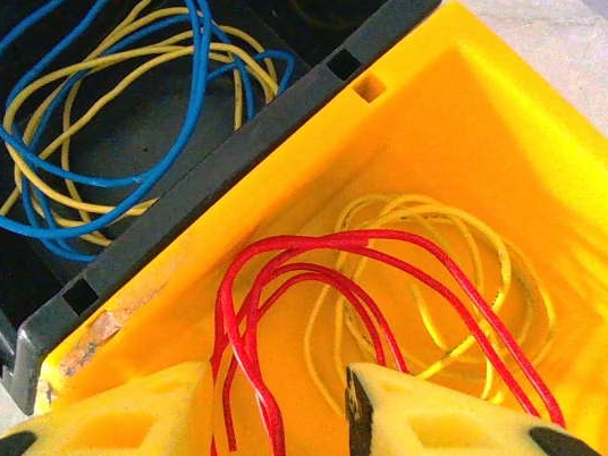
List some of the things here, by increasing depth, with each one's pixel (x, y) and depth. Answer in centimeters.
1. red cable: [346, 286]; 15.6 cm
2. yellow cable: [513, 263]; 16.6 cm

